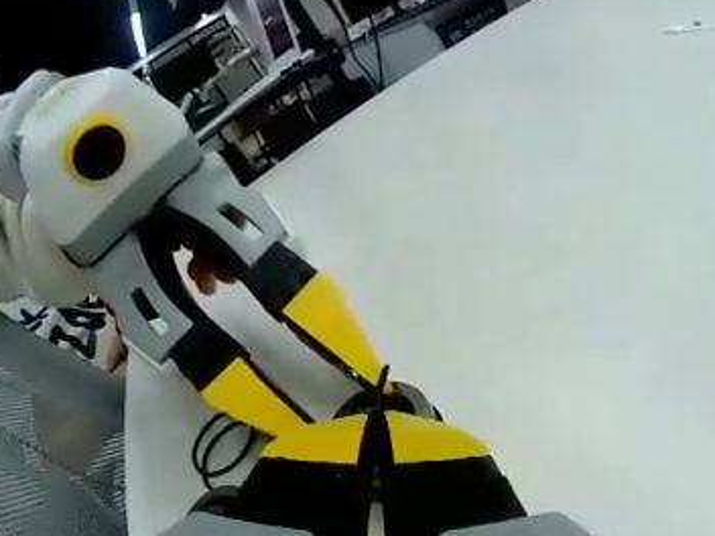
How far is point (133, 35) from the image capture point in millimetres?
3763

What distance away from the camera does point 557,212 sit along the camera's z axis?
0.672 feet

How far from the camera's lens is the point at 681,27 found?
0.916 ft

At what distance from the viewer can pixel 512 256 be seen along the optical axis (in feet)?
0.652

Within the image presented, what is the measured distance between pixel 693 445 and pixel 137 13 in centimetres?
497.3

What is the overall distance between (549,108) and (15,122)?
1.148 feet

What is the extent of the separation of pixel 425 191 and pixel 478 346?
0.517ft

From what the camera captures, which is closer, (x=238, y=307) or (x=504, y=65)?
(x=238, y=307)

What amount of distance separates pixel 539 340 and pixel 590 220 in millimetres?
73

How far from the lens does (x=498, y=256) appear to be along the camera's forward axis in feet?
0.671

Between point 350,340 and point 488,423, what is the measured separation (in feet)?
0.187

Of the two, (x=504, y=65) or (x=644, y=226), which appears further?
(x=504, y=65)

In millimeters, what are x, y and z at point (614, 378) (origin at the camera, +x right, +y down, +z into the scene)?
(85, 40, 123)

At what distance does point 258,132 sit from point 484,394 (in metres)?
3.823

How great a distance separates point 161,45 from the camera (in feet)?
13.243

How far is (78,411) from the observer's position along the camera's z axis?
0.870 feet

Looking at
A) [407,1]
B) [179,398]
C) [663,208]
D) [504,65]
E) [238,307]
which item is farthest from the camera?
[407,1]

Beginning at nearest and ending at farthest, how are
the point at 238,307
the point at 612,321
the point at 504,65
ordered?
the point at 612,321 → the point at 238,307 → the point at 504,65

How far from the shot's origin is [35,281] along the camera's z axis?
0.733 ft

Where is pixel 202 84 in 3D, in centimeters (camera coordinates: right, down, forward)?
(-141.9, -162.7, 345.4)

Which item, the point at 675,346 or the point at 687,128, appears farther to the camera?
the point at 687,128

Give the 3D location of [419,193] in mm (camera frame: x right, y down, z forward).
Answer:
(45, -53, 304)

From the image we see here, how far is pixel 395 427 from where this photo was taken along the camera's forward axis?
0.334 feet
